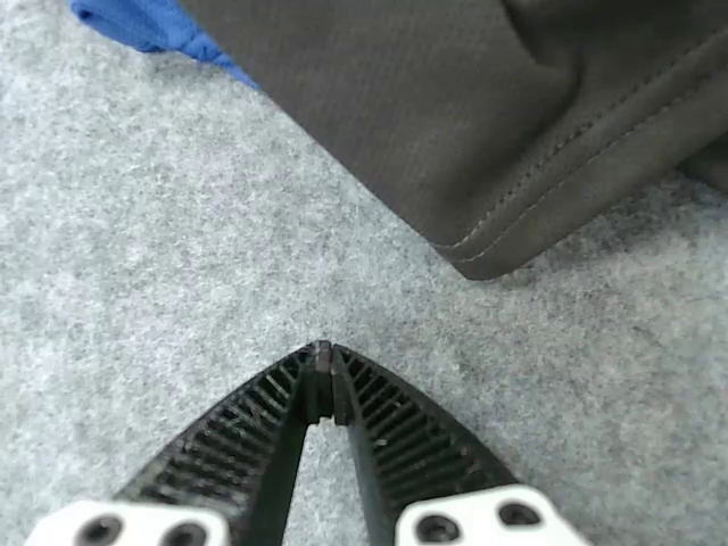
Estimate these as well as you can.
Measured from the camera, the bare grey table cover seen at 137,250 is 5.7 in away.
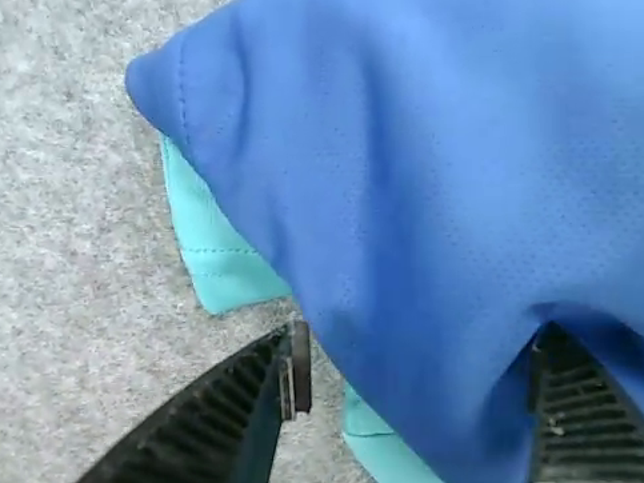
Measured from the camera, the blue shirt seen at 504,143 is 4.1 in away.
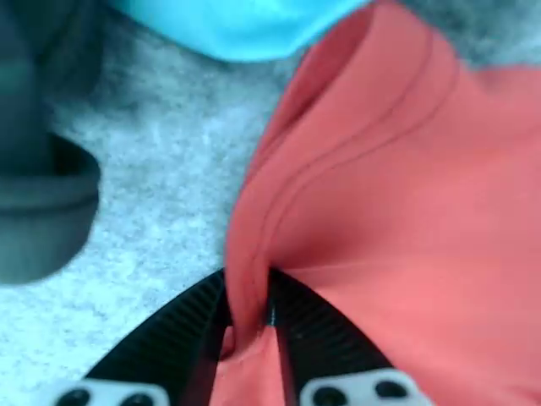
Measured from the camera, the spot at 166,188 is 3.4 in away.
